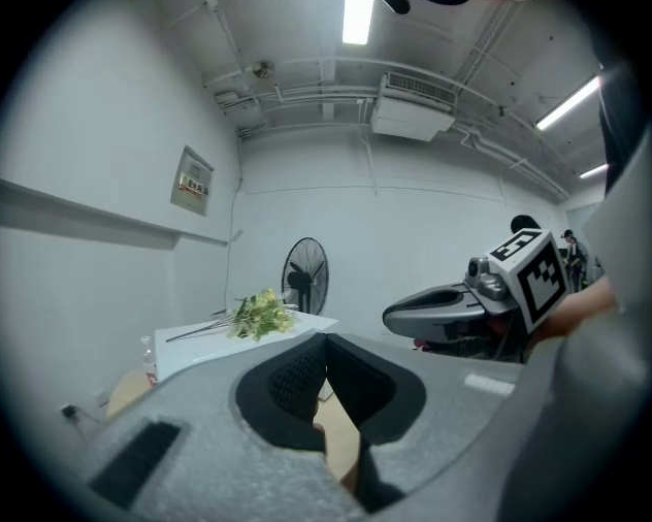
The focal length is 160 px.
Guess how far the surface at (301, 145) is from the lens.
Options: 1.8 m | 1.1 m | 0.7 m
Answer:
1.8 m
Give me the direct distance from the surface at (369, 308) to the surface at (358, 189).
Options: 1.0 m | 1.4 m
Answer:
1.4 m
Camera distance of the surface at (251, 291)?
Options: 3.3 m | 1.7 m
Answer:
1.7 m
